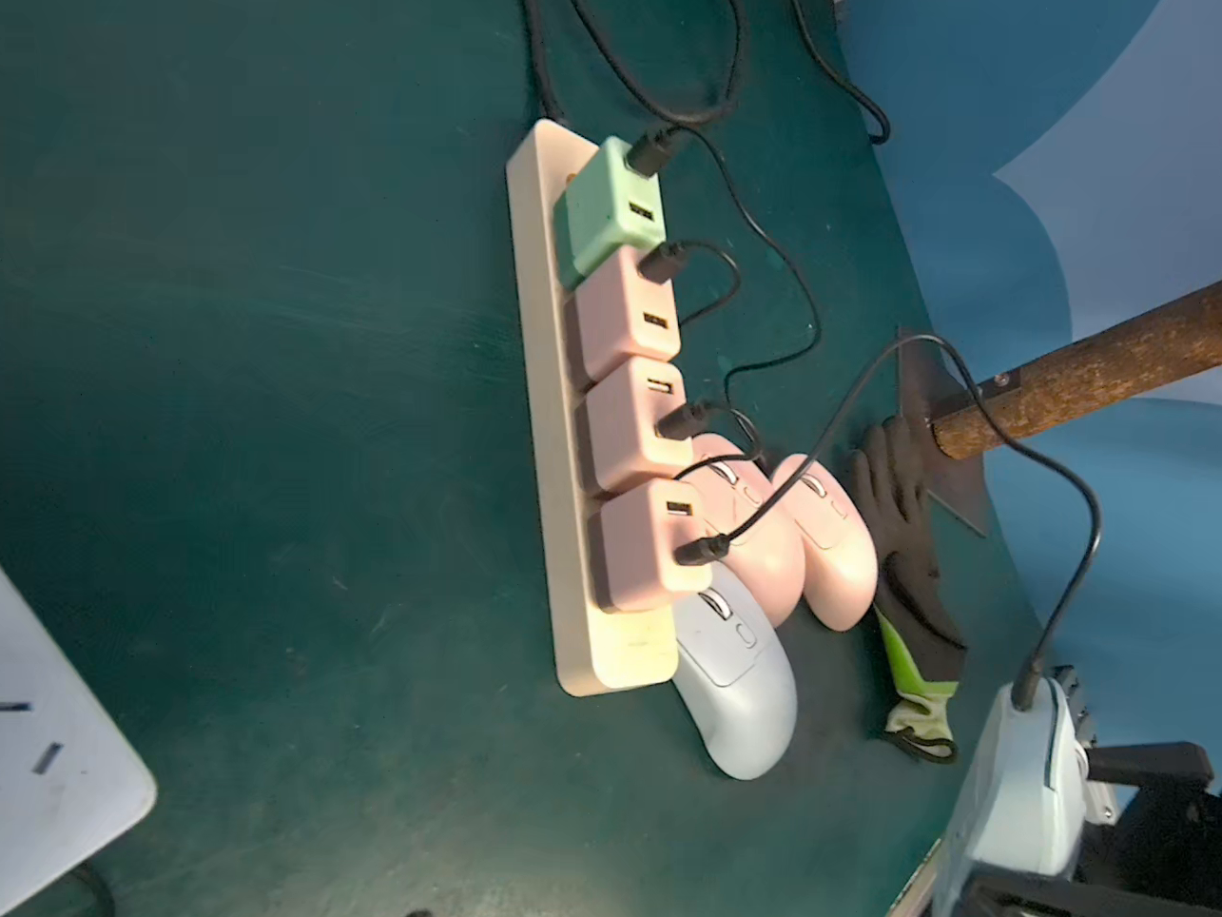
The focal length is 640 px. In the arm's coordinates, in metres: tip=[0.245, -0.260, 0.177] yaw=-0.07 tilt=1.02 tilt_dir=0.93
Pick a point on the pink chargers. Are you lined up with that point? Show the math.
Pink chargers: pixel (631, 427)
Spot straight below the gripper: (367, 843)
Error right in the picture ≈ 0.049 m
Error up in the picture ≈ 0.133 m
Picture right, in the arm's axes = (cos(yaw), sin(yaw)) = (cos(-0.07), sin(-0.07)) = (0.998, -0.070)
Picture up, in the arm's axes = (-sin(yaw), cos(yaw)) = (0.070, 0.998)
Move = error right × picture right + error up × picture up = 0.049 × (0.998, -0.070) + 0.133 × (0.070, 0.998) = (0.058, 0.129) m
Target = tip + move = (0.245, -0.260) + (0.058, 0.129) = (0.303, -0.131) m
Distance to move = √(0.058² + 0.129²) = 0.141 m
Lined up (within 0.02 m)? 0.141 ≥ 0.02, so no
